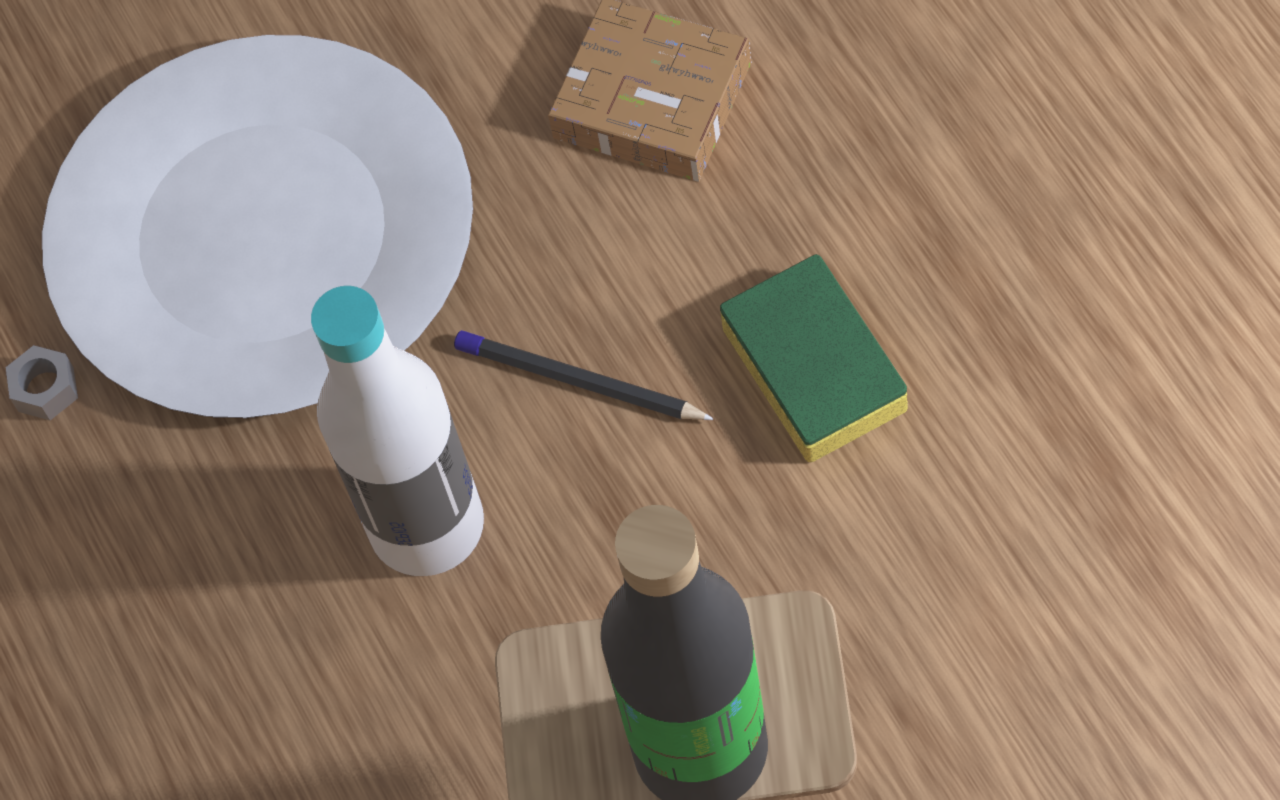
Depth estimate for the plate @ x=252, y=220, please.
A) 1.59 m
B) 0.92 m
-> A) 1.59 m
Please estimate how far the box @ x=650, y=88 lies from the plate @ x=252, y=220.
A) 0.49 m
B) 0.23 m
-> B) 0.23 m
Looking at this photo, what's the depth of the spot at x=159, y=74?
A) 1.63 m
B) 3.22 m
-> A) 1.63 m
Depth comparison between the box @ x=650, y=88 and the bottle @ x=393, y=440: which is farther?
A) the bottle
B) the box
-> B) the box
distance from camera to the nut @ x=35, y=367?
A) 0.84 m
B) 1.56 m
-> B) 1.56 m
